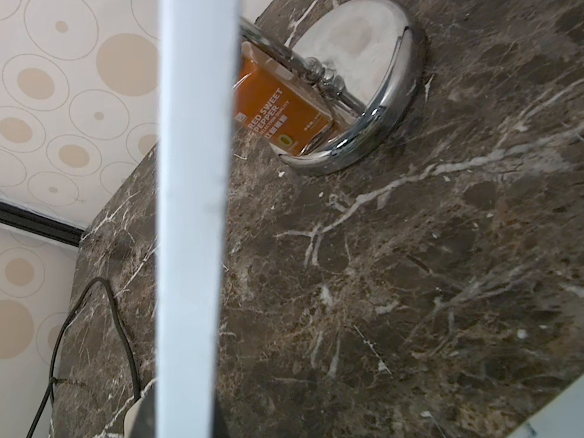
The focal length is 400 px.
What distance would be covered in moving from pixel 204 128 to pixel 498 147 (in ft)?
0.83

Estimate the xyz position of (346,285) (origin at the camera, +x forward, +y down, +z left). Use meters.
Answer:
(0.301, 0.042, -0.033)

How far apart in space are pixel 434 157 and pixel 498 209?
1.98 inches

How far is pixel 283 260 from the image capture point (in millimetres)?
352

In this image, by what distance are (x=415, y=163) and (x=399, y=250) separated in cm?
5.5

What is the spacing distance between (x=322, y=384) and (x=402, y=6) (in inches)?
10.36

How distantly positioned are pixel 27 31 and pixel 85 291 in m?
0.41

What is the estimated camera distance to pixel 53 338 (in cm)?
72.2

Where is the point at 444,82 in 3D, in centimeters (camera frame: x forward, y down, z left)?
(29.8, -8.6, -9.5)

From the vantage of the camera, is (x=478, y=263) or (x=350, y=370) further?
(x=350, y=370)

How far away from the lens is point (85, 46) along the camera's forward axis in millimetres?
520

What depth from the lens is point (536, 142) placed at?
24.9 cm

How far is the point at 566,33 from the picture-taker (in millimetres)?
256

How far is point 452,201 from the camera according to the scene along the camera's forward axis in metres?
0.27

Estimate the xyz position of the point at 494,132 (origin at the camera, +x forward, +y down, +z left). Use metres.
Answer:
(0.264, -0.047, -0.108)

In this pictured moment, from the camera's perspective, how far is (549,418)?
21.3 cm

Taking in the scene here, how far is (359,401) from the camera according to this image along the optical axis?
0.27 meters

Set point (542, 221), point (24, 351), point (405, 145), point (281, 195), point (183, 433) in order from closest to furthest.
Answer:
1. point (183, 433)
2. point (542, 221)
3. point (405, 145)
4. point (281, 195)
5. point (24, 351)

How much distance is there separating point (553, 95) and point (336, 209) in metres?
0.14

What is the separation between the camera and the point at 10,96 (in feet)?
1.79

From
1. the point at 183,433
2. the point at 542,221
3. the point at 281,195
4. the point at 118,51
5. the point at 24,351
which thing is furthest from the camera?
the point at 24,351

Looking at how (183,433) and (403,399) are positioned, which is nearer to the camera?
(183,433)

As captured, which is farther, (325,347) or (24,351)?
(24,351)
